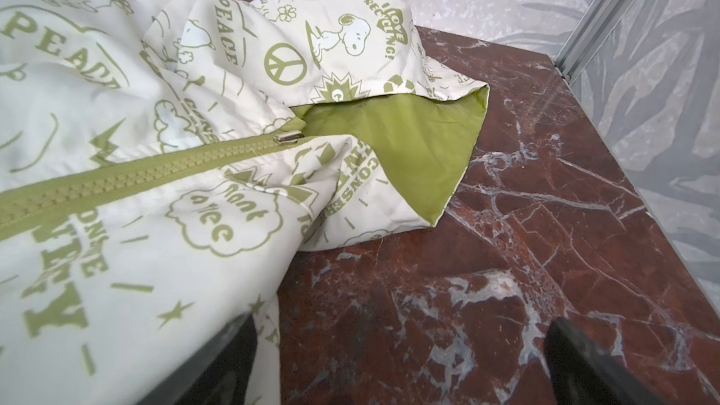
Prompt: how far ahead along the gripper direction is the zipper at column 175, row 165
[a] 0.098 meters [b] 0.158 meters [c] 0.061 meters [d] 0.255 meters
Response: [c] 0.061 meters

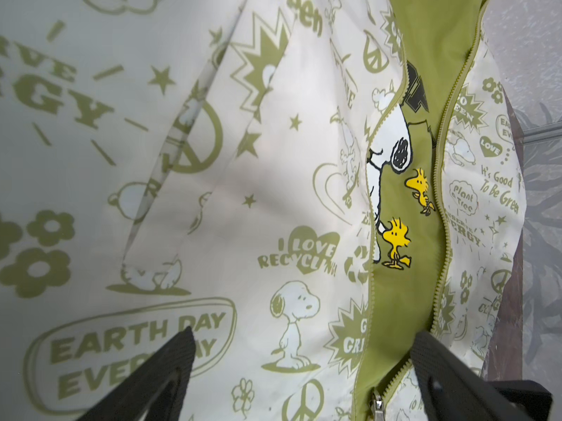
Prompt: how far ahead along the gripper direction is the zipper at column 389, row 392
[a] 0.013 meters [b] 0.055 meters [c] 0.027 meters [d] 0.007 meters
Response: [b] 0.055 meters

